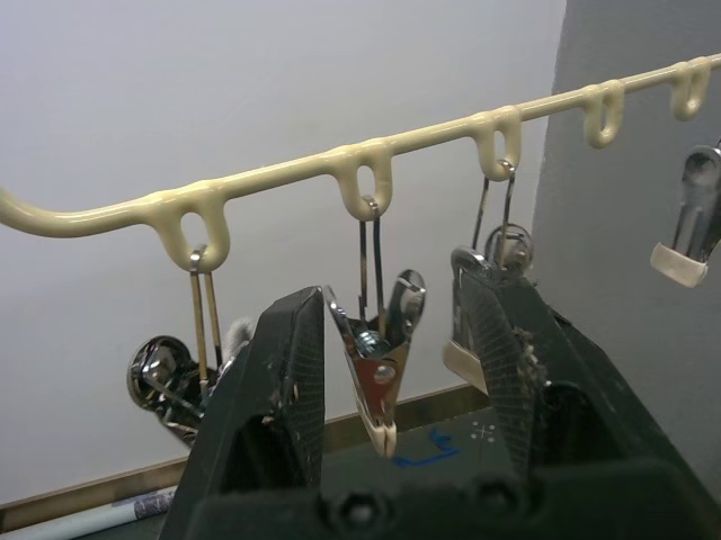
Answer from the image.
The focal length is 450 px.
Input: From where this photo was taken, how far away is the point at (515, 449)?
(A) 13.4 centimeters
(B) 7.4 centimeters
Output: B
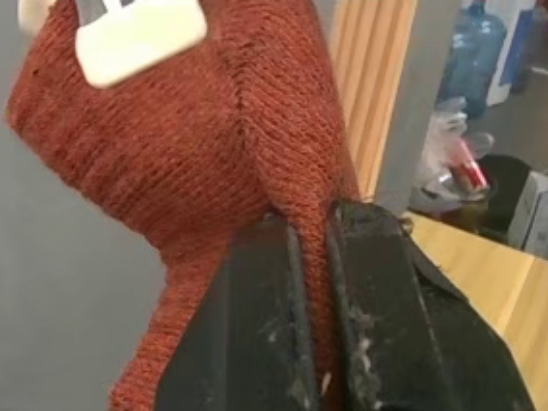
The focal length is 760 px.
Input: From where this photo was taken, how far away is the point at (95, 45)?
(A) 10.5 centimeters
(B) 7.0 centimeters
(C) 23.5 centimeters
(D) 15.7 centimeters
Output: A
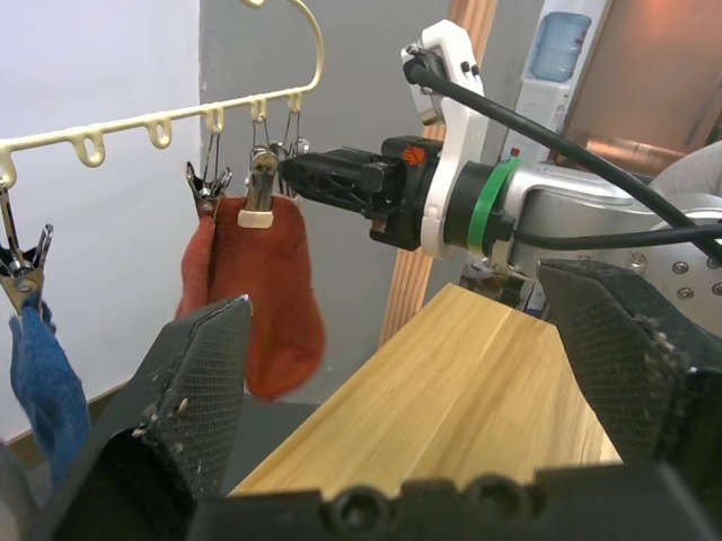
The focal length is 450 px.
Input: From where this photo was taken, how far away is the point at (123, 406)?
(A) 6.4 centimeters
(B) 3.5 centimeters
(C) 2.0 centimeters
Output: A
